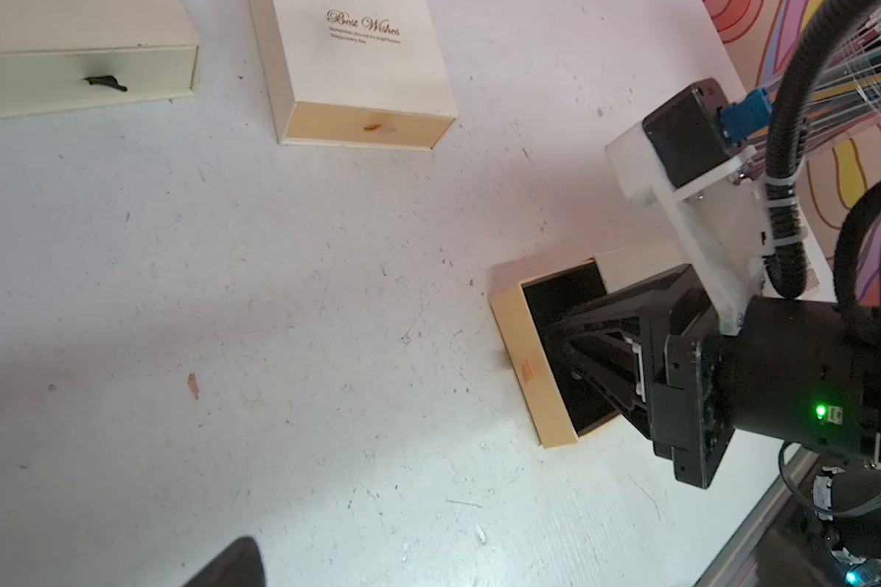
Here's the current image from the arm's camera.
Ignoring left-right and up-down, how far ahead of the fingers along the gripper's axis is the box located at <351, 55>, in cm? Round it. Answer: It's 21 centimetres.
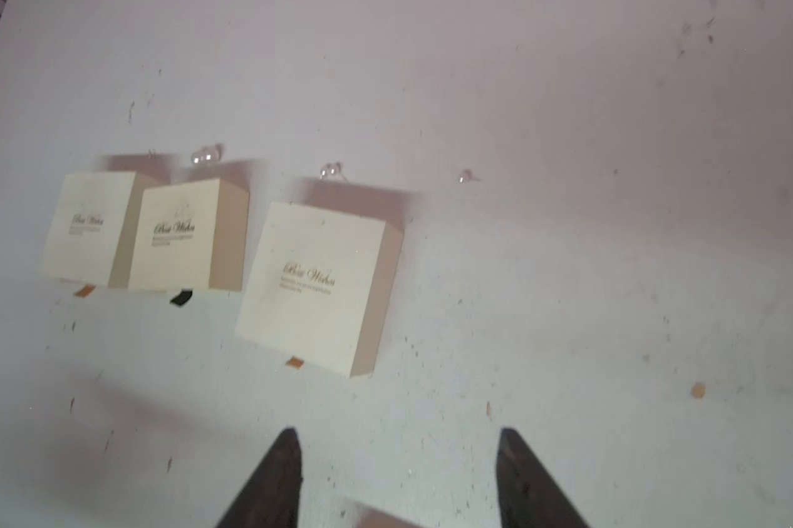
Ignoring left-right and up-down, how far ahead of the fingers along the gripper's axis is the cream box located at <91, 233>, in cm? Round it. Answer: It's 25 centimetres.
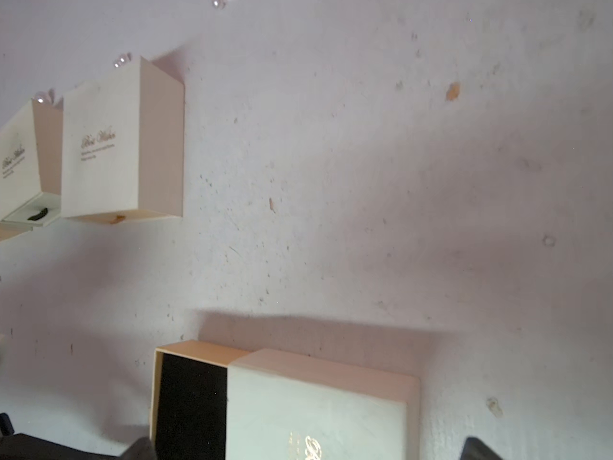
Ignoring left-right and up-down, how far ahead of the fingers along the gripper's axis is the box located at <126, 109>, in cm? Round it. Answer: It's 18 centimetres.
